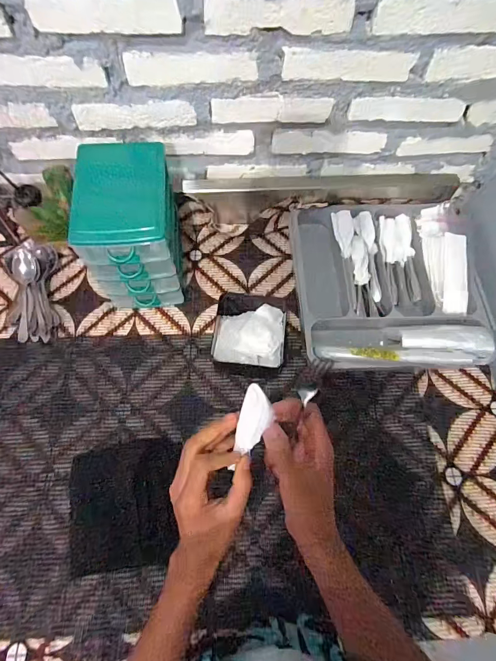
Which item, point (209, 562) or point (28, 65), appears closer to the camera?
point (209, 562)

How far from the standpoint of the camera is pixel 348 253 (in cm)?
69.2

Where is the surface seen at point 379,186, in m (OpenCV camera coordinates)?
(0.275, -0.301, 0.762)

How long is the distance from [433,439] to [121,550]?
0.52 m

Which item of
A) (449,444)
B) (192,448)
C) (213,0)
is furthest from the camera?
(449,444)

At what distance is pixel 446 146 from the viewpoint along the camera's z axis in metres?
0.68

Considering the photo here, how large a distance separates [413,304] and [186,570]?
58.4 cm

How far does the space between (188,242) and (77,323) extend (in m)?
0.27

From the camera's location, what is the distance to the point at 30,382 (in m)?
0.64

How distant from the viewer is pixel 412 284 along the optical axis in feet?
2.35

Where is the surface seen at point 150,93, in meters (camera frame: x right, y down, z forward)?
(-0.150, -0.363, 0.557)

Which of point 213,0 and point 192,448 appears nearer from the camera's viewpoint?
point 192,448

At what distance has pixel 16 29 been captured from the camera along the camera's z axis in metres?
0.47

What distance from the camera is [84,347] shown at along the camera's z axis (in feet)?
2.20

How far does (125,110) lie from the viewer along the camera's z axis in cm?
57.7

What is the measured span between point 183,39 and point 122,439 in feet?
1.95

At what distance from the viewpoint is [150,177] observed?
0.58m

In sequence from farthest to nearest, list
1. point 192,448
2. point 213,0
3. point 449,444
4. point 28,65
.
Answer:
point 449,444 → point 28,65 → point 213,0 → point 192,448

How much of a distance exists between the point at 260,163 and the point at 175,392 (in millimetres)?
456

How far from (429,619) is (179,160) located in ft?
2.75

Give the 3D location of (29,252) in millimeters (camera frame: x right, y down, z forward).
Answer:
(-414, -148, 691)

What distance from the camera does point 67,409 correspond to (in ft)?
2.03

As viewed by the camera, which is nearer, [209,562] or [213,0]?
[209,562]
